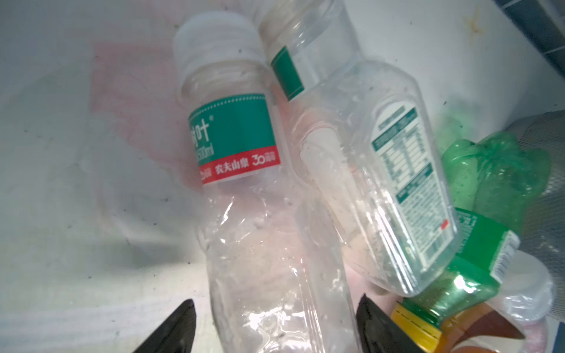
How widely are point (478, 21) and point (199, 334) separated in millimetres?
344

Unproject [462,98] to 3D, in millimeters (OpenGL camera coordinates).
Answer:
(183, 86, -194)

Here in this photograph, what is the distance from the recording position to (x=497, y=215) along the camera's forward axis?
0.133 metres

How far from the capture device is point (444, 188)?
0.101 meters

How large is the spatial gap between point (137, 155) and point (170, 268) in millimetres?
61

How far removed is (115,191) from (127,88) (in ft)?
0.158

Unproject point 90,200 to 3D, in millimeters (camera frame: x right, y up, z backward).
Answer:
(-91, -3, -97)

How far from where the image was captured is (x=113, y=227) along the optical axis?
101 millimetres

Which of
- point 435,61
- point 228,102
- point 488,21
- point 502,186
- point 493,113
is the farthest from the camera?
point 493,113

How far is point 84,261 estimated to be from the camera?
0.323ft

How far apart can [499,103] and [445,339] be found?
0.239 m

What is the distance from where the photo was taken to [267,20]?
8.6 centimetres

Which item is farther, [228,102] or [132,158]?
[132,158]

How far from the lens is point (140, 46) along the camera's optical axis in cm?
9.8

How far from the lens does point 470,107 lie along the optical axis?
0.654ft

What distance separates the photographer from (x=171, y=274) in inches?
4.49

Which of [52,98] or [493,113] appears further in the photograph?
[493,113]

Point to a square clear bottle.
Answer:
[382,183]
